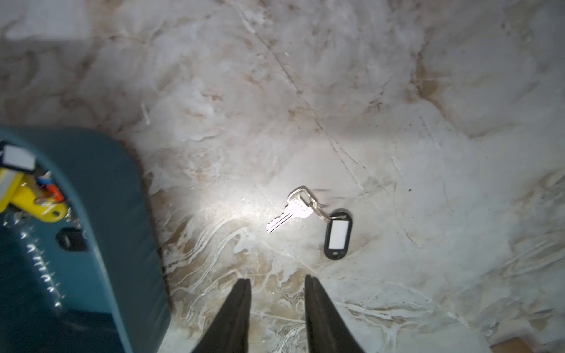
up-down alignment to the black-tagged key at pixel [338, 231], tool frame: down 0.034 m
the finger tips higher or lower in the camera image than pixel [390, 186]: lower
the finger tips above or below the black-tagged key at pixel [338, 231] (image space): below
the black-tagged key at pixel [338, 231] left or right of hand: right
